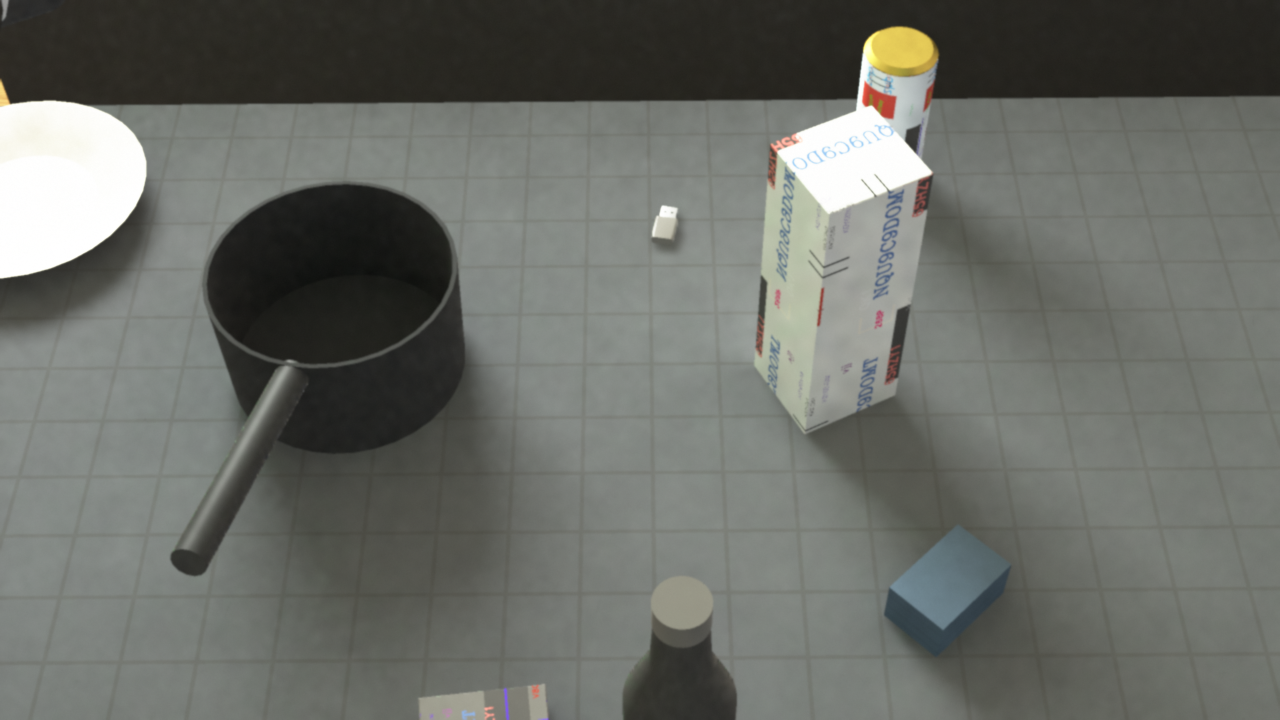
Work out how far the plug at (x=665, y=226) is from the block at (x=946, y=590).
Best guess: 38 cm.
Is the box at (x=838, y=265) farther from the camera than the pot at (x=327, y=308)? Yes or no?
No.
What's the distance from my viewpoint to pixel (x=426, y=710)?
Somewhere near 102 cm.
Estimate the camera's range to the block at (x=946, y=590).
The depth is 106 cm.
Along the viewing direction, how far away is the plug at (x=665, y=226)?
Roughly 130 cm.
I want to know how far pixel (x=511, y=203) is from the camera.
Its depth is about 133 cm.
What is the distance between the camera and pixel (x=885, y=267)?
That's 109 cm.
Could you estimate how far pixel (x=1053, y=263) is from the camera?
Estimated at 128 cm.
